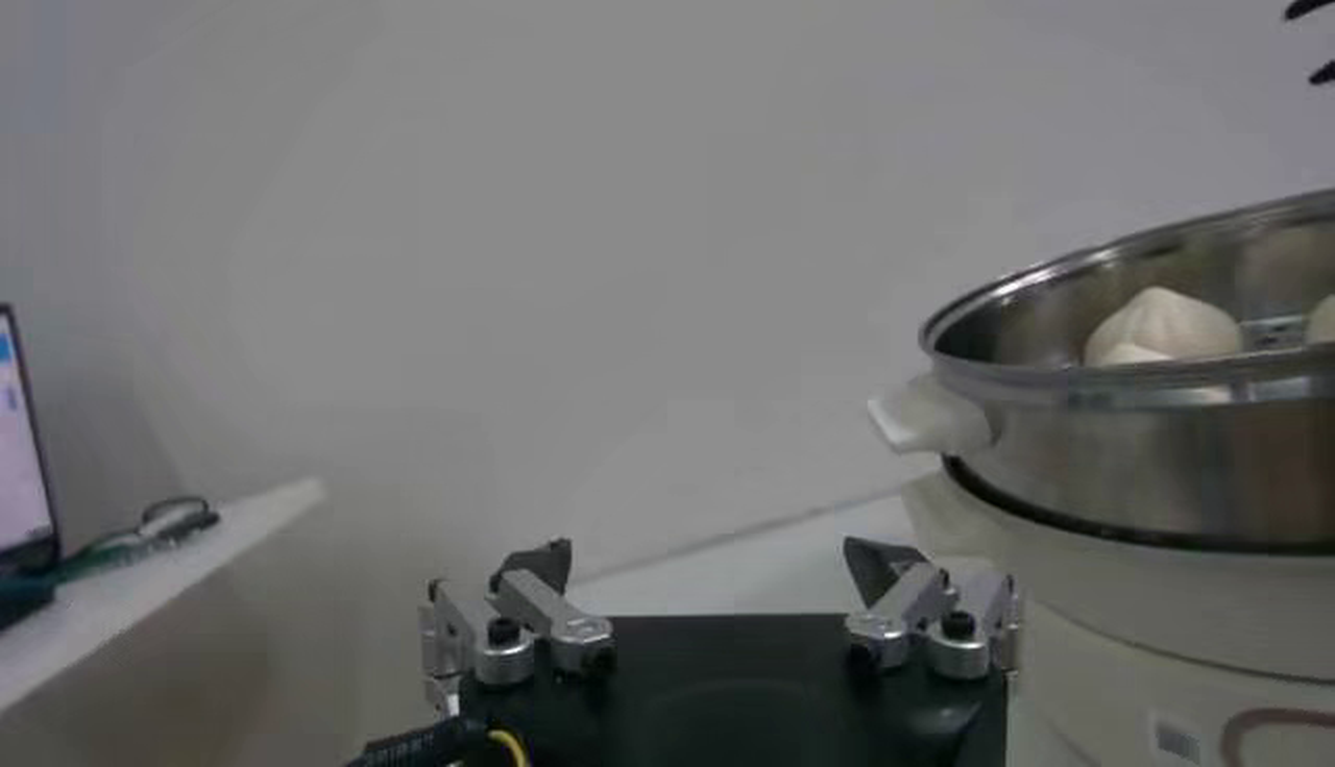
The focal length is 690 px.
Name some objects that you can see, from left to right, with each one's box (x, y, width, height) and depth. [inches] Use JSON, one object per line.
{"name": "laptop", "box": [0, 304, 60, 323], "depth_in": 25.6}
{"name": "stainless steel steamer pot", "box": [870, 190, 465, 362], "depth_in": 9.0}
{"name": "white steamed bun", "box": [1085, 288, 158, 79], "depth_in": 14.9}

